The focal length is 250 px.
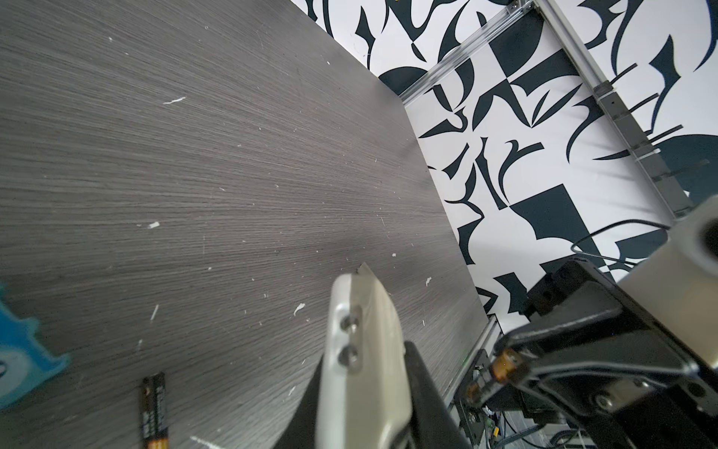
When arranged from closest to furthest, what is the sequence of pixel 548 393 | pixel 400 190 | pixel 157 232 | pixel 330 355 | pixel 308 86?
pixel 330 355
pixel 548 393
pixel 157 232
pixel 308 86
pixel 400 190

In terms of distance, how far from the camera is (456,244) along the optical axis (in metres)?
0.72

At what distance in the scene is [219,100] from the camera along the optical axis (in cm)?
26.8

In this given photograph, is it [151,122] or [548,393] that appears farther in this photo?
[151,122]

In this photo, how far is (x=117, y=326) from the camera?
0.15 metres

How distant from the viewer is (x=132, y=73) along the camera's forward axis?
20.9 cm

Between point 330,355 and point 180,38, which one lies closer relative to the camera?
point 330,355

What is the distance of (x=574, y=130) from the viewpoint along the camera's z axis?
643 millimetres

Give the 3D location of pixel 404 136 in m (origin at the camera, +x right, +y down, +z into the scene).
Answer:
(0.108, -0.213, 0.729)

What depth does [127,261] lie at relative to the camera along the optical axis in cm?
16.3

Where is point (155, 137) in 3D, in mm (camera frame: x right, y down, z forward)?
(-173, -58, 204)

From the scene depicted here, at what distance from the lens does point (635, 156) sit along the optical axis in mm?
561

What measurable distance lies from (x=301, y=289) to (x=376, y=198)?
23.8 cm

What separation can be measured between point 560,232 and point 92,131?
84.5 centimetres

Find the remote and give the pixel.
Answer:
(361, 350)

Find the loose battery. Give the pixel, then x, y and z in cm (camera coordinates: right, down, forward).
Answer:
(153, 408), at (-12.4, 10.4, 14.5)

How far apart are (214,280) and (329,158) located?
0.785ft

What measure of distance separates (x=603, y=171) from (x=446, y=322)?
0.53 meters

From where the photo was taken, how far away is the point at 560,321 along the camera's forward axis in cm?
13.5
